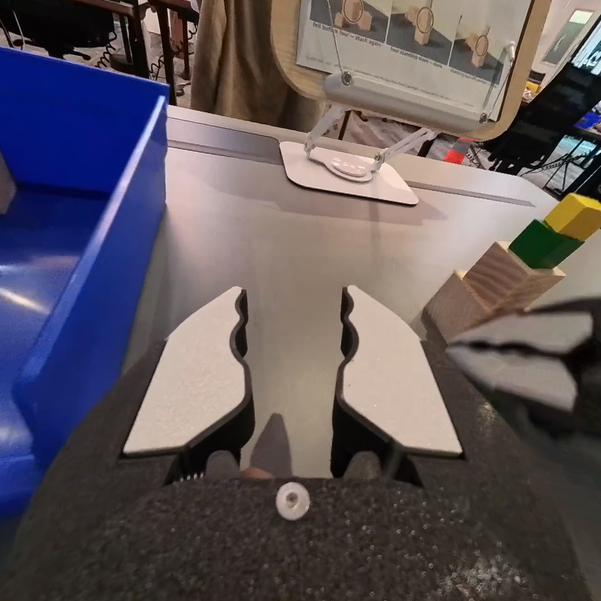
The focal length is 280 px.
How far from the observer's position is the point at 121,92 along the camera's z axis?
0.237 m

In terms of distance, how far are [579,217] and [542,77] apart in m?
6.275

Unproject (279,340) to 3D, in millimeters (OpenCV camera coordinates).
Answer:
(-17, 33, 215)

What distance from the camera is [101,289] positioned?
109 millimetres

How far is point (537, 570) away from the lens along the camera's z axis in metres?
0.043

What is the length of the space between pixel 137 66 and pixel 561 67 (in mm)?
6011

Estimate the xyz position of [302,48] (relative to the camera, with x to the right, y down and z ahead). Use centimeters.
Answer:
(0.1, -25.5, 29.1)

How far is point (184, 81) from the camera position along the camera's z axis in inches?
118.13

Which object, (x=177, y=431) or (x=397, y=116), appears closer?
(x=177, y=431)

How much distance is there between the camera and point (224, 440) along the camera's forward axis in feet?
0.220

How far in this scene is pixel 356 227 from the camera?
1.202ft

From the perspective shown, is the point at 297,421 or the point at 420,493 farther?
the point at 297,421

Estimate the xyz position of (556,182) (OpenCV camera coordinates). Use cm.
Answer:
(351.1, -160.1, 389.0)

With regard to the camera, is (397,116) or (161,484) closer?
(161,484)

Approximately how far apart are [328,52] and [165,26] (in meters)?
2.380

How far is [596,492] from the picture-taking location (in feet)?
0.627

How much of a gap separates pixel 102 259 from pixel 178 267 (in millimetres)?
143

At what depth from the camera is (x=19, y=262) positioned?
205 mm

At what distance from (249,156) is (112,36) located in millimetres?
2417

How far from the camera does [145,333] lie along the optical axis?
0.192 metres

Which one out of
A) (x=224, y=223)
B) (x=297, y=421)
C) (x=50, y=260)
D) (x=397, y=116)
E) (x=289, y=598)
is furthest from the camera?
(x=397, y=116)

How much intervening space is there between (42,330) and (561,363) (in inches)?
10.20

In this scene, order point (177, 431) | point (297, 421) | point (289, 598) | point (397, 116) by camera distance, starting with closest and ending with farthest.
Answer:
point (289, 598), point (177, 431), point (297, 421), point (397, 116)
